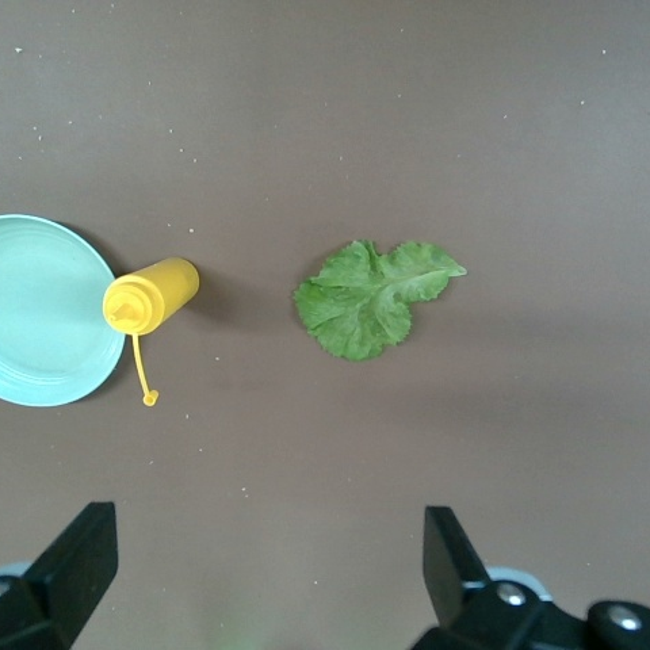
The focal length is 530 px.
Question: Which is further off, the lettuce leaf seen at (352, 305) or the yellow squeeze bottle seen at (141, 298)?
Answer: lettuce leaf

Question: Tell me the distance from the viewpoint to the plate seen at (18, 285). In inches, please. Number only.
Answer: 21.1

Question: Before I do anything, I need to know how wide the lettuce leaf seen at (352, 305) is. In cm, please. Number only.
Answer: 14.6

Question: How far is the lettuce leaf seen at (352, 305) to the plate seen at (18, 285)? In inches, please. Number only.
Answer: 13.5

